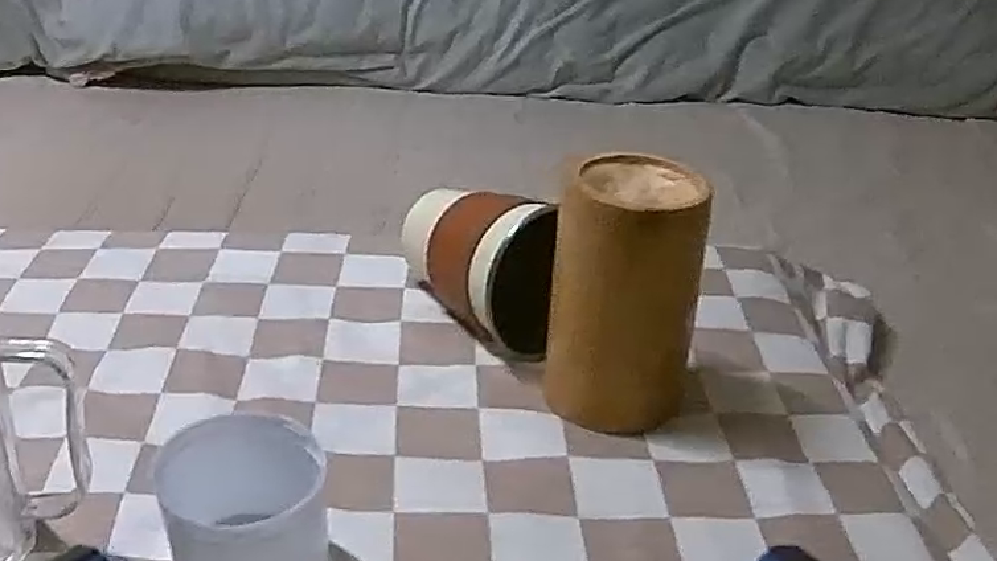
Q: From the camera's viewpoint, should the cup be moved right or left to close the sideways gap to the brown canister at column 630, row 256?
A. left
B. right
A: B
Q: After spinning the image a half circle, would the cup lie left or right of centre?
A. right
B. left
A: A
